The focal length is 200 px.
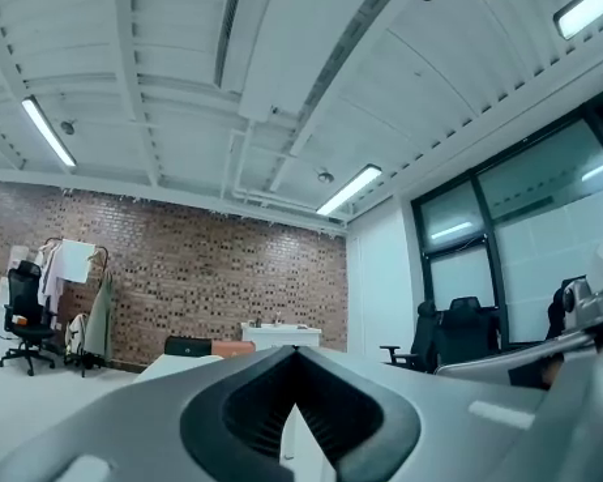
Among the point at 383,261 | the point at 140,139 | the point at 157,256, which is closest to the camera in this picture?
the point at 140,139

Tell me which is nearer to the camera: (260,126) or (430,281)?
(260,126)

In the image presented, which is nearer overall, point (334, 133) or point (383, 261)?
point (334, 133)

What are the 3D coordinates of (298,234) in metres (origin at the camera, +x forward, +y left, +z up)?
(3.392, 0.055, 0.115)

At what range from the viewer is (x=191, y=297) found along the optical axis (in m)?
2.372

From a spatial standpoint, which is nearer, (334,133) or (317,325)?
(334,133)

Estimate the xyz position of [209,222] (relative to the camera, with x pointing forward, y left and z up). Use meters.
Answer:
(2.802, 1.389, 0.291)

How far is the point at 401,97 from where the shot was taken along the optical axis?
1578 mm

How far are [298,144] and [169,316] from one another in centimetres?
266.4

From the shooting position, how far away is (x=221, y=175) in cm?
274.8

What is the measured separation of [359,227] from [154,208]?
3.371m

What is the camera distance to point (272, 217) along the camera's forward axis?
317.3 centimetres

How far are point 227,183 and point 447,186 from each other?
316.0 cm

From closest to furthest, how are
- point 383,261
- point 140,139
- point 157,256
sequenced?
point 140,139
point 157,256
point 383,261

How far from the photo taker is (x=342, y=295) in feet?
11.088

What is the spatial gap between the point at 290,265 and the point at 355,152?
191.6 centimetres

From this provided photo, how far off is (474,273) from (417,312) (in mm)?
842

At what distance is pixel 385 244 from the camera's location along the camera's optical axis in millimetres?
2822

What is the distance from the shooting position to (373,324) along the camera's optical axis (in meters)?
2.693

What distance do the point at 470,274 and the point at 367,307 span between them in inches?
60.15

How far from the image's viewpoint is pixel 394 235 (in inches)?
105.96

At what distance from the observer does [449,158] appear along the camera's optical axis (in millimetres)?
1991

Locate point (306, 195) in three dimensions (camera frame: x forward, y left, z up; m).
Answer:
(3.211, -0.078, 0.756)
